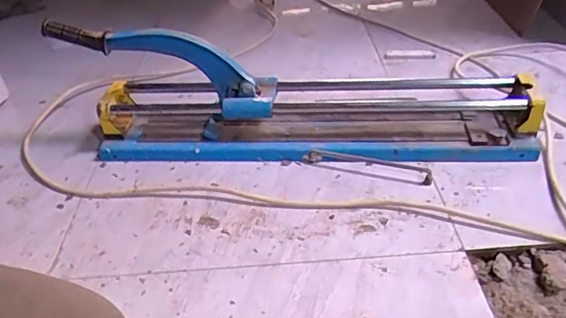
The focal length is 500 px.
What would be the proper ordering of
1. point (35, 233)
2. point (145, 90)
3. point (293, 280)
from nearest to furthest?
point (293, 280) < point (35, 233) < point (145, 90)

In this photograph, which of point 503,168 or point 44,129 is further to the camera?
point 44,129

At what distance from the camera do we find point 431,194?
0.84 meters

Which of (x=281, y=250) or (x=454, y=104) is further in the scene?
(x=454, y=104)

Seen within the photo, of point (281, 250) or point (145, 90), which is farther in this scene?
point (145, 90)

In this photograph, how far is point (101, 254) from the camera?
30.16 inches

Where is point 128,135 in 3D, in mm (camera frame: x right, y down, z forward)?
(-304, -46, 994)

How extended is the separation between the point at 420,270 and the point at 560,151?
1.379 feet

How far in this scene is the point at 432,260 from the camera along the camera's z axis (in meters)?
0.72

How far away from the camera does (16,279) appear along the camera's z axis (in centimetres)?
38.0

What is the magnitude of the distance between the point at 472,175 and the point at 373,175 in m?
0.17

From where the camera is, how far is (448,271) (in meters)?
0.71

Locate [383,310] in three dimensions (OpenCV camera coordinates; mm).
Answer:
(130, 196, 654)

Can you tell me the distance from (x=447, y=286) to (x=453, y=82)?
456 millimetres

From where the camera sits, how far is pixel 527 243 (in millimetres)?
750

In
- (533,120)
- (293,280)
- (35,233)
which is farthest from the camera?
(533,120)

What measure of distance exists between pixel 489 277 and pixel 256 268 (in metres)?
0.33

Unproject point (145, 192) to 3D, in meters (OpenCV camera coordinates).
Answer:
(-0.237, 0.057, 0.873)

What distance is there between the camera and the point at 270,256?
0.75m

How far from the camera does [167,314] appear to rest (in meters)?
0.67

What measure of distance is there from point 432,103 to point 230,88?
38.5 centimetres

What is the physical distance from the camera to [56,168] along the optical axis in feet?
3.12

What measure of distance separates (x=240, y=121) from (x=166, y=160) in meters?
0.16
